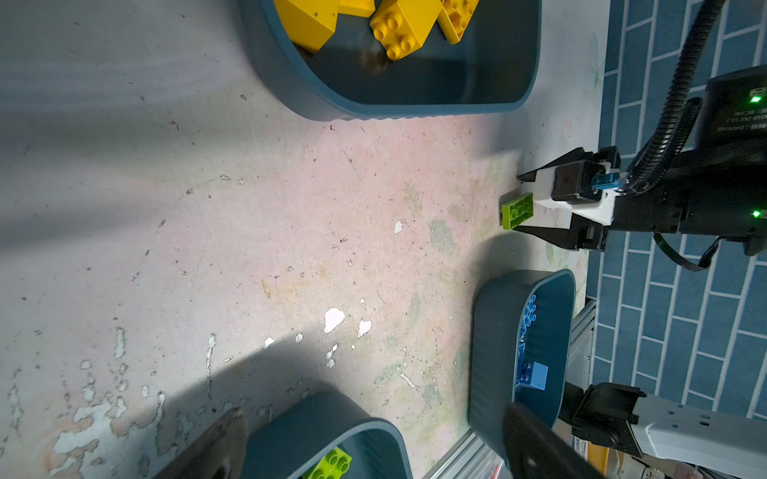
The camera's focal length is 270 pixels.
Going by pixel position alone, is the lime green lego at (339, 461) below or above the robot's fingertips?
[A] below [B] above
A
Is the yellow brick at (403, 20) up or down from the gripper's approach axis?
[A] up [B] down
A
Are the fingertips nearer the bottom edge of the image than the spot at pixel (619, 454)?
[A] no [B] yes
A
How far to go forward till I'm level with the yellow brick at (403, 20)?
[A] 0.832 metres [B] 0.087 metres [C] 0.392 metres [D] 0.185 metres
D
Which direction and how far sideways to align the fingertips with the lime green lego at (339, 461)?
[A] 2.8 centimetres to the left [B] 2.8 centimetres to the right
A
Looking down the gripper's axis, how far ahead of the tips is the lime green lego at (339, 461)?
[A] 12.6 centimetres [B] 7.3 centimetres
B
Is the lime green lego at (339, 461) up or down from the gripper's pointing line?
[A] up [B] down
B
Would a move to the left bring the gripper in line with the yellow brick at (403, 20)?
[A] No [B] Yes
A
